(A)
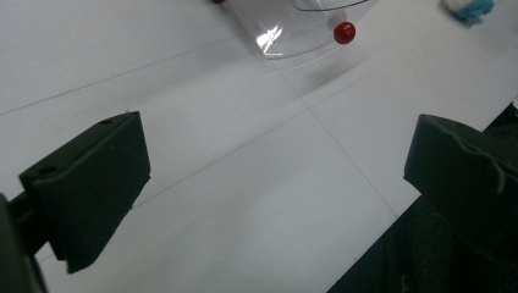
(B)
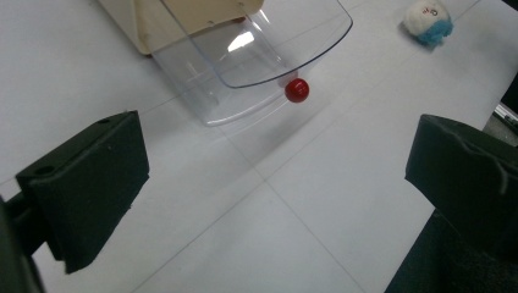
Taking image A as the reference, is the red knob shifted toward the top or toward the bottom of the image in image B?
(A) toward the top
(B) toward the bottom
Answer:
B
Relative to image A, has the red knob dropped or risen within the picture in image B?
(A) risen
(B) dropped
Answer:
B
